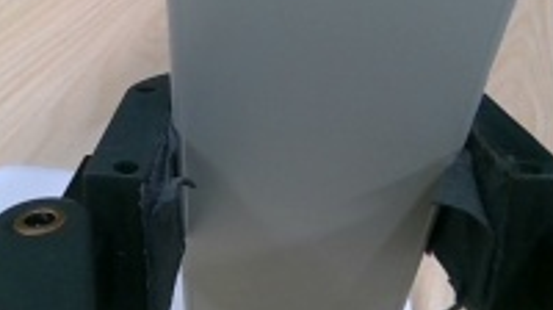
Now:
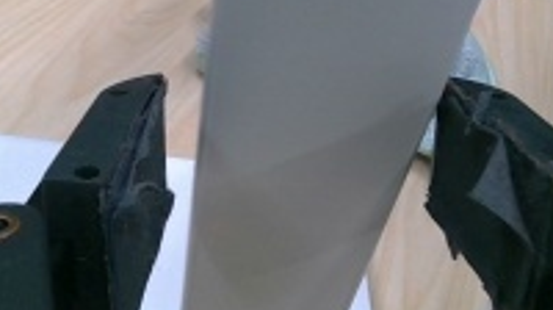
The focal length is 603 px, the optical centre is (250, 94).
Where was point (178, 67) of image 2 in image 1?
hidden
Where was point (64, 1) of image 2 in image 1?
[87, 22]
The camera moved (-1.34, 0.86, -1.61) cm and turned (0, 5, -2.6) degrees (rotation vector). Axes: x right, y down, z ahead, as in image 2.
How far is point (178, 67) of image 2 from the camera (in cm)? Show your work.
Same point in image 1: hidden, so can't triangulate
Depth by eye ≈ 32.7 cm
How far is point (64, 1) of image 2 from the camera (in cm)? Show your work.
Same point in image 1: (87, 22)
Lens distortion: small
With the camera's turn undone = (87, 22) rotated by (0, -5, 2.6) degrees = (33, 11)
Shift in x = 33 − 64 = -31 px
Pixels from centre = 33 − 250 = -217 px
Depth = (focal length × move right − pixels from centre × move ahead) / shift = (603 × (-1.34) − (-217) × (-1.61)) / (-31) = (-808.02 − 349.37) / (-31) = -1157.39 / (-31) = 37.3 cm
